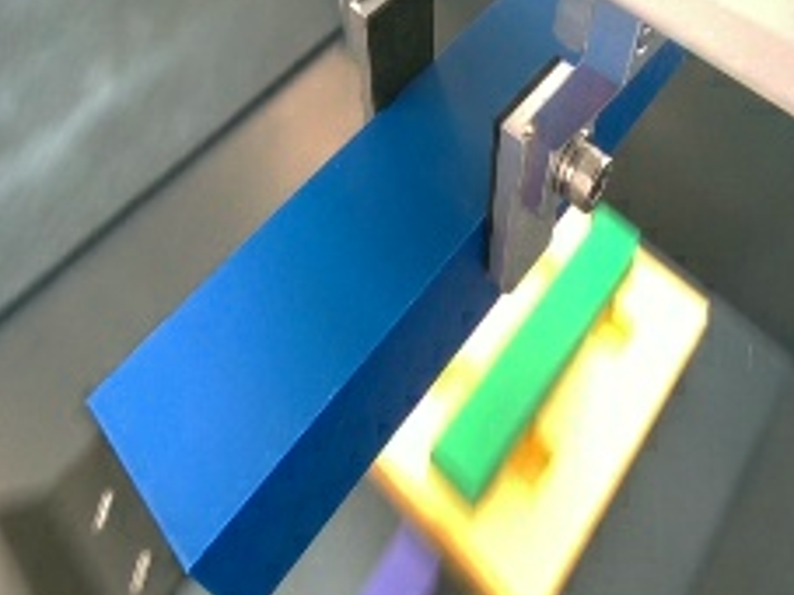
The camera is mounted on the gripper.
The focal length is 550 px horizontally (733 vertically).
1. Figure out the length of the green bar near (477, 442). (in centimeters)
20.3 cm.
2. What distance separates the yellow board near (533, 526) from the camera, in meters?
0.349 m, roughly.
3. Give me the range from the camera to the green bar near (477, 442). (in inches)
The camera is 13.6 in from the green bar near (477, 442).
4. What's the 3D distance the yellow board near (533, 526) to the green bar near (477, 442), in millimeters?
Just about 55 mm.
